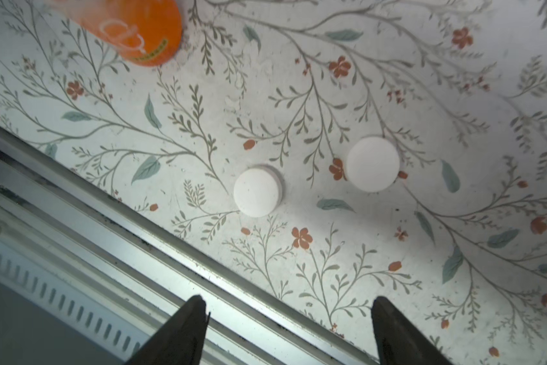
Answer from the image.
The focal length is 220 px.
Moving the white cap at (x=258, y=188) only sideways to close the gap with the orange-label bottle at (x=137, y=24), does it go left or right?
Left.
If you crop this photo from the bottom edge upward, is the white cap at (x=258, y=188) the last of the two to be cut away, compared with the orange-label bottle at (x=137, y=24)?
No.
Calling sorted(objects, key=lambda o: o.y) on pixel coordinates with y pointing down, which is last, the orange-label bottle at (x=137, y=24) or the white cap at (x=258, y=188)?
The white cap.
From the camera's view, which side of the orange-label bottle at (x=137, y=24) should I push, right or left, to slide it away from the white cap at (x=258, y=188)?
Right.
